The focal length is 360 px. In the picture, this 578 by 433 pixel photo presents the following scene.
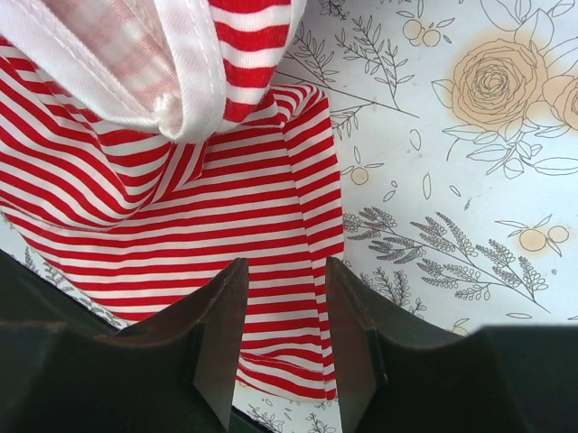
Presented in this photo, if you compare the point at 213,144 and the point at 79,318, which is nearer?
the point at 213,144

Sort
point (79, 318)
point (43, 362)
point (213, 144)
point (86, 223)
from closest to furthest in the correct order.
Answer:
point (43, 362), point (86, 223), point (213, 144), point (79, 318)

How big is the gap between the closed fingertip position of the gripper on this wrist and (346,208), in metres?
0.062

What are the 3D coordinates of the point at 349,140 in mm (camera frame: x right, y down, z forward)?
(33, -43, 191)

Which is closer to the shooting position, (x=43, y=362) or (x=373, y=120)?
(x=43, y=362)

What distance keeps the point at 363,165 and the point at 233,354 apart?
121 millimetres

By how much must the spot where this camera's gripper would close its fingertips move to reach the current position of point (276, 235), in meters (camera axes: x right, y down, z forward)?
(-0.006, -0.010, 0.053)

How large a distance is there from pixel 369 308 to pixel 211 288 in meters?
0.047

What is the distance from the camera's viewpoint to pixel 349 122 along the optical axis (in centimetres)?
19.0

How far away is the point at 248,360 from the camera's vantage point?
20.0 cm

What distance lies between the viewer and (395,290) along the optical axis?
193mm

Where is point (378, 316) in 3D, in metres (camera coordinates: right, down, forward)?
(0.021, 0.023, 0.085)

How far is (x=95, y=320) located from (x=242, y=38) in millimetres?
248

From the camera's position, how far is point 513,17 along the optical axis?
163 millimetres

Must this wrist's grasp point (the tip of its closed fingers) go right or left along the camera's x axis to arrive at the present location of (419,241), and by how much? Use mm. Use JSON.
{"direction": "right", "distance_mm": 70}

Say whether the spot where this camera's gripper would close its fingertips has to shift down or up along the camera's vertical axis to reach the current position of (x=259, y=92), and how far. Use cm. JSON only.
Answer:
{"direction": "up", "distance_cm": 5.2}

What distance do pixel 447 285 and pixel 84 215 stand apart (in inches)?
7.33

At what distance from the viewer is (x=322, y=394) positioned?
0.592ft

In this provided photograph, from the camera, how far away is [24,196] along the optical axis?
0.597 feet

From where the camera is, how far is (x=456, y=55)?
0.172 meters

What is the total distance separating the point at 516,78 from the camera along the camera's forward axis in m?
0.166

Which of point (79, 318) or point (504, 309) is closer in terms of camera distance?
point (504, 309)

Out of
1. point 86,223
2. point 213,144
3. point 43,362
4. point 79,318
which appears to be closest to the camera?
point 43,362

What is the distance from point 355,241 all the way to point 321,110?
7.3cm

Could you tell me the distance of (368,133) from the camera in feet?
0.616

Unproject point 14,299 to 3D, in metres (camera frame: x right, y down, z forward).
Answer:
(-0.221, 0.063, 0.282)
